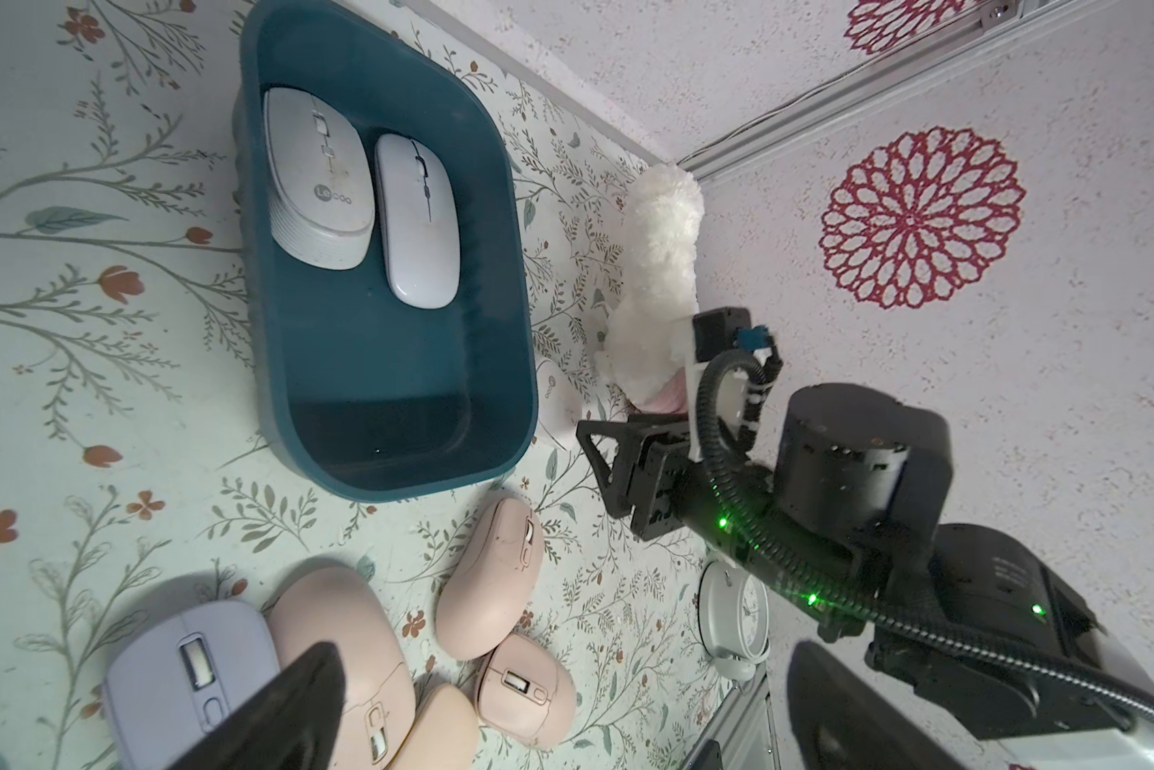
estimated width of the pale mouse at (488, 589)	5.4 centimetres.
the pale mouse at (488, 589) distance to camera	30.5 centimetres.
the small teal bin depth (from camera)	30.3 centimetres.
